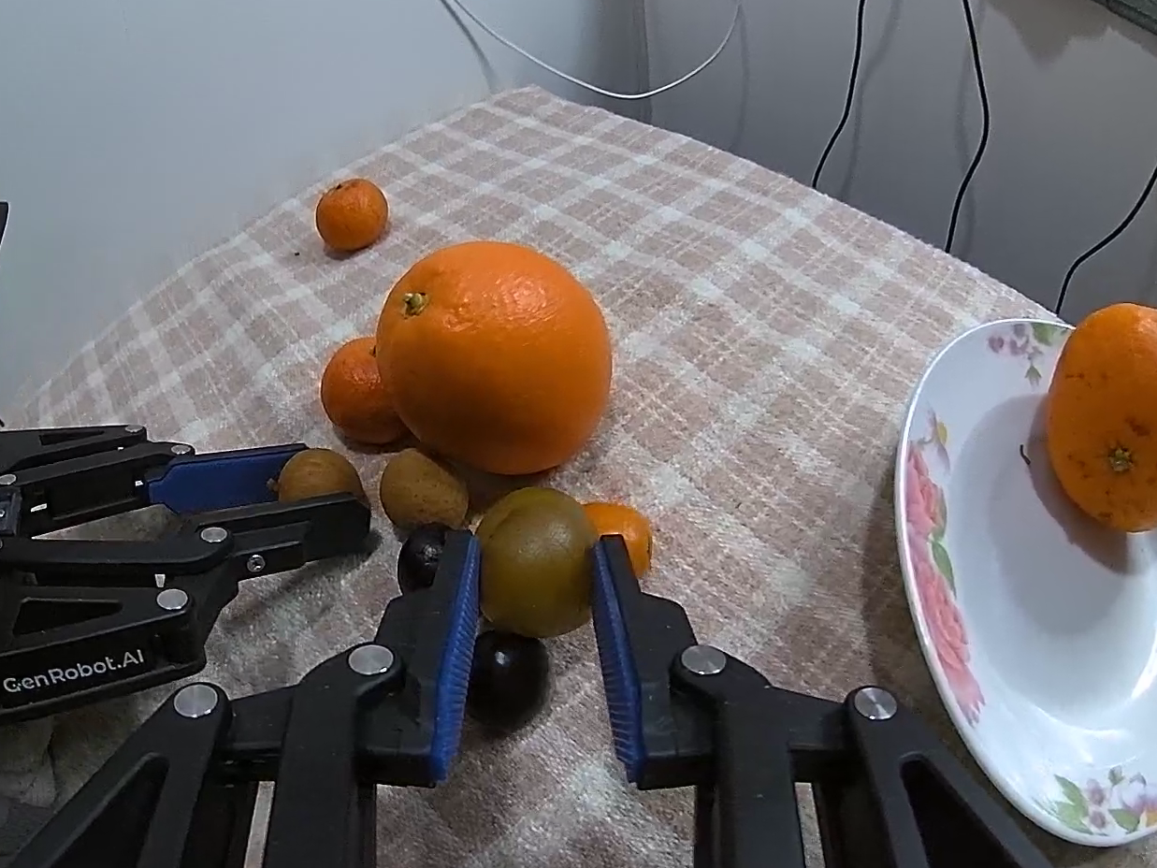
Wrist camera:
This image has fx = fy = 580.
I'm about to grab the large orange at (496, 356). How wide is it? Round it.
3 inches
